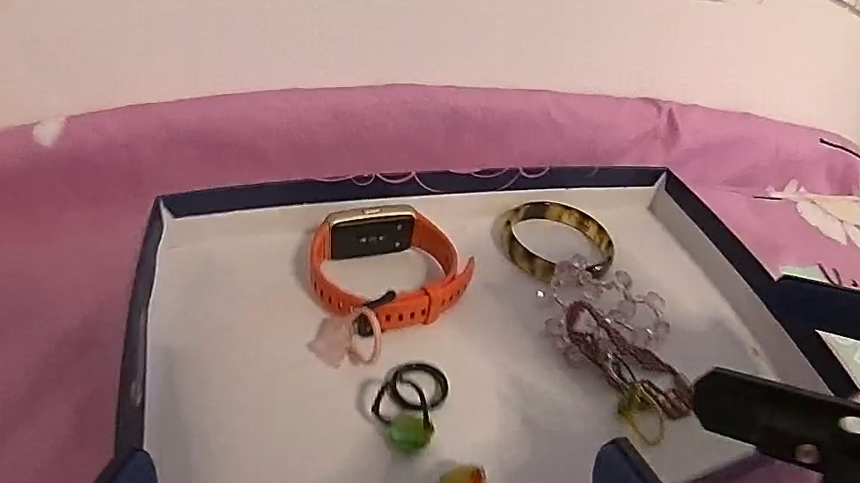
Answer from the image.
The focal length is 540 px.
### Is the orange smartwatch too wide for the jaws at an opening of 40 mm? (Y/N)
Y

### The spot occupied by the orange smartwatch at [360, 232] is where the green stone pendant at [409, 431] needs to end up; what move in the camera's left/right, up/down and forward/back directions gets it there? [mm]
Left by 19 mm, then up by 76 mm, then forward by 64 mm

